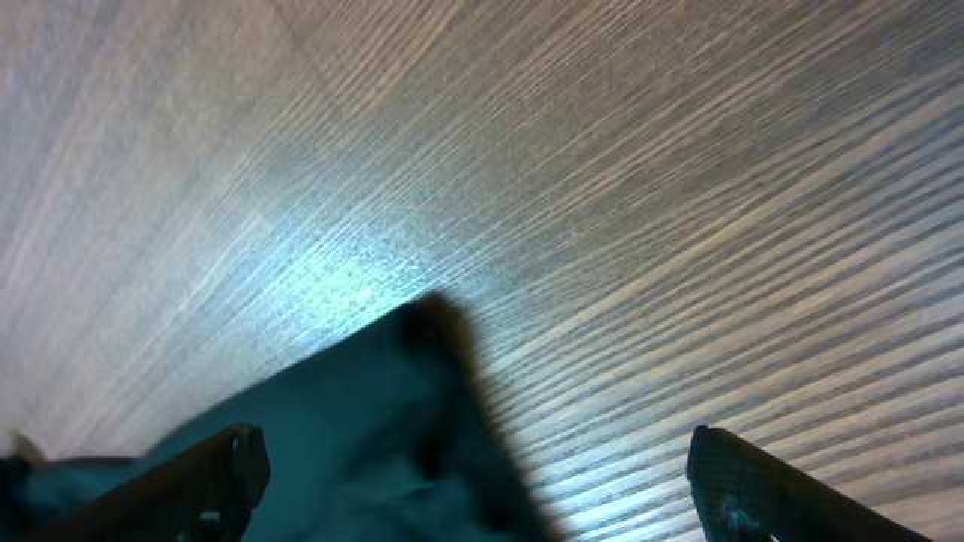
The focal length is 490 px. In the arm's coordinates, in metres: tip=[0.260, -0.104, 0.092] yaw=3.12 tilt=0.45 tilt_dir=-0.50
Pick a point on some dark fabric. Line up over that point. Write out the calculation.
Dark fabric: at (393, 471)
Going straight down, the gripper lands at: (586, 305)
Gap right in the image ≈ -0.091 m
Gap up in the image ≈ -0.099 m
Image right, in the arm's axes = (cos(yaw), sin(yaw)) = (cos(3.12), sin(3.12)) = (-1.000, 0.022)
Image up, in the arm's axes = (-sin(yaw), cos(yaw)) = (-0.022, -1.000)
Move = gap right · image right + gap up · image up = -0.091 · (-1.000, 0.022) + (-0.099) · (-0.022, -1.000) = (0.093, 0.097) m
Goal = tip + move = (0.260, -0.104) + (0.093, 0.097) = (0.353, -0.007) m
Length of the move = √(0.093² + 0.097²) = 0.134 m
Lined up before moving (within 0.02 m)? 0.134 ≥ 0.02, so no
